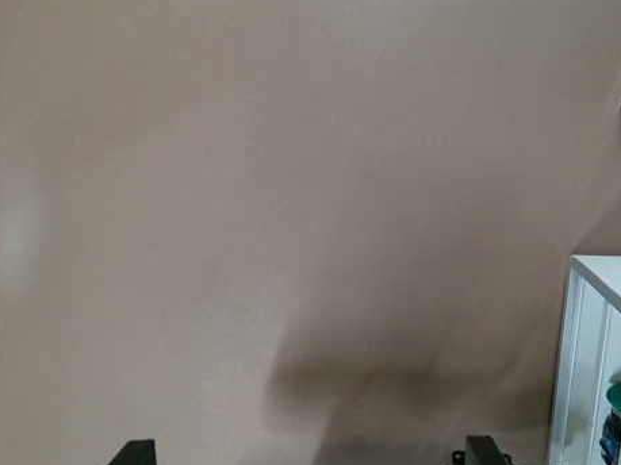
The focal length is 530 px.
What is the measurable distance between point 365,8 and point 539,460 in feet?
1.67

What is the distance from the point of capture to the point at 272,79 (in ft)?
1.61

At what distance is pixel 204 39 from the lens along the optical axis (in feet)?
1.61

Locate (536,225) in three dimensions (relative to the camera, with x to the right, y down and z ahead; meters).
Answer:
(0.217, -0.007, 0.489)

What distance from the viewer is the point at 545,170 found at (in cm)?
47.3

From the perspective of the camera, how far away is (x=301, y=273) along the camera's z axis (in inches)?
21.29

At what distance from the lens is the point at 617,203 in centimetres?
47.1

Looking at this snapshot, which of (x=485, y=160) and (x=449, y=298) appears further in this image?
(x=449, y=298)

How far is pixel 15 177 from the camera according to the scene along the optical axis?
56.0cm

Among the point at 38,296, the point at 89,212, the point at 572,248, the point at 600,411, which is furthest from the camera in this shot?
the point at 38,296

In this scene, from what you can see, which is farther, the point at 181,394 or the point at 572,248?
the point at 181,394

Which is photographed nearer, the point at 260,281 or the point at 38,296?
the point at 260,281

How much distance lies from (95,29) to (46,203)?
185 mm

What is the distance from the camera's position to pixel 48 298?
0.59 metres

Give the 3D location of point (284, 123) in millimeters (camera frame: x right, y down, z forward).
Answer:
(-23, -102, 500)

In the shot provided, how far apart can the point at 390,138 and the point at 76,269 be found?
0.36 metres

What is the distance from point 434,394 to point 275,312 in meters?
0.20

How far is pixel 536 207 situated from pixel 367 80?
7.80 inches

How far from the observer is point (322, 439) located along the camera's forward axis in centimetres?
59.5

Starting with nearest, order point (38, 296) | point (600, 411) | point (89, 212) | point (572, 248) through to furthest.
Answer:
1. point (600, 411)
2. point (572, 248)
3. point (89, 212)
4. point (38, 296)

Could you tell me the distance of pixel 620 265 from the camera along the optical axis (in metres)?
0.45

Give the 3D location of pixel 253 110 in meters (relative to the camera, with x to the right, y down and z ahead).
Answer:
(-0.052, -0.114, 0.501)

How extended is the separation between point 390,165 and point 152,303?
0.970ft
